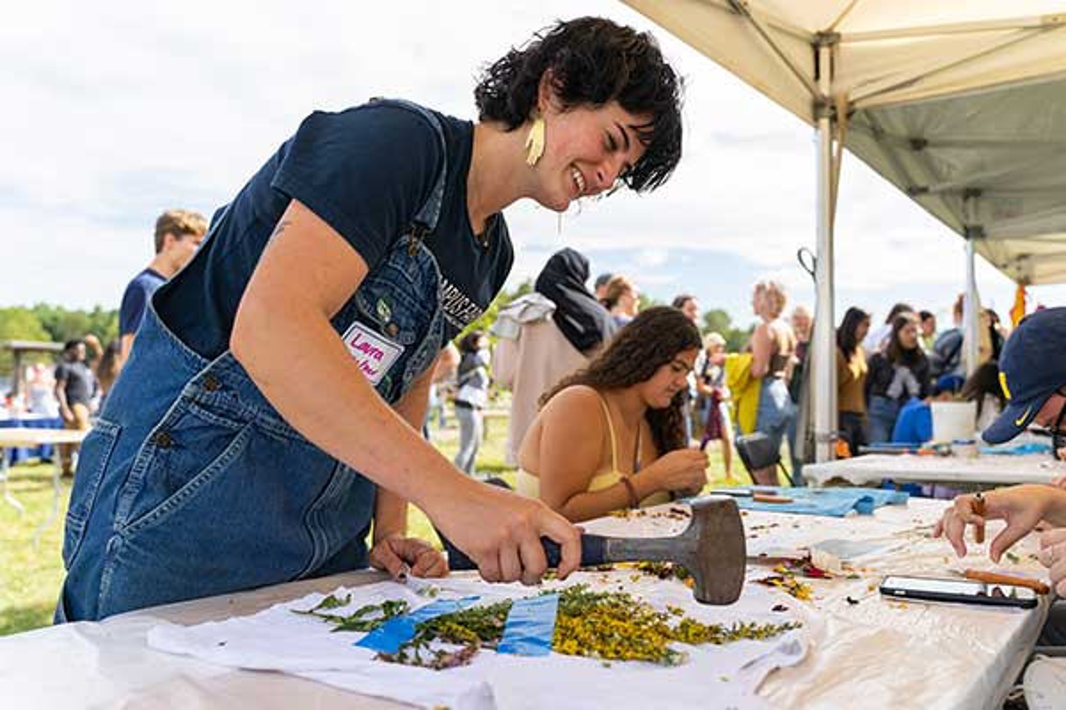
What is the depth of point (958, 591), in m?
1.21
